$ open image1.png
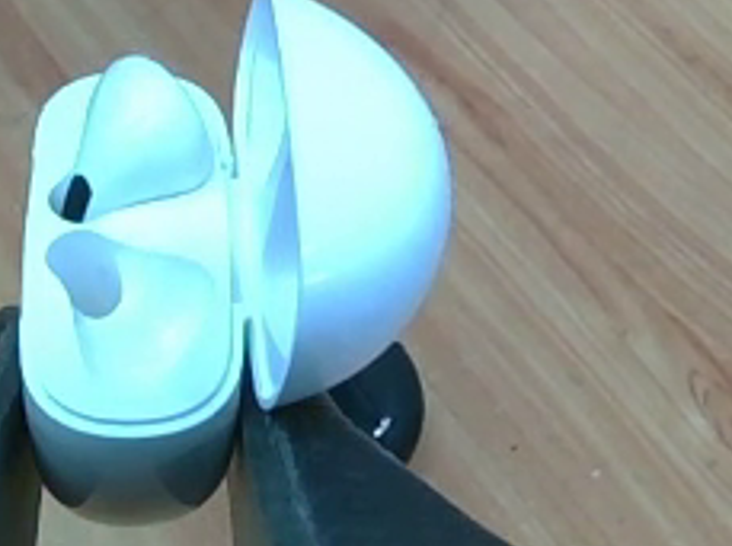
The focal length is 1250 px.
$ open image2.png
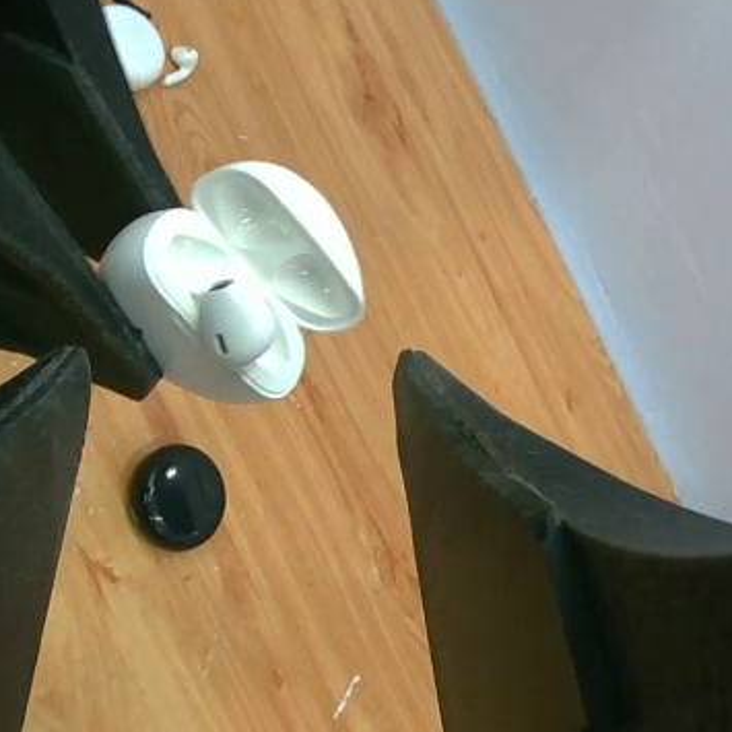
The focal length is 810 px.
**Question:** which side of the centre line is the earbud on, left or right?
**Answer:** Left.

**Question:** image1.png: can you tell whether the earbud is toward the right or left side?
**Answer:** Left.

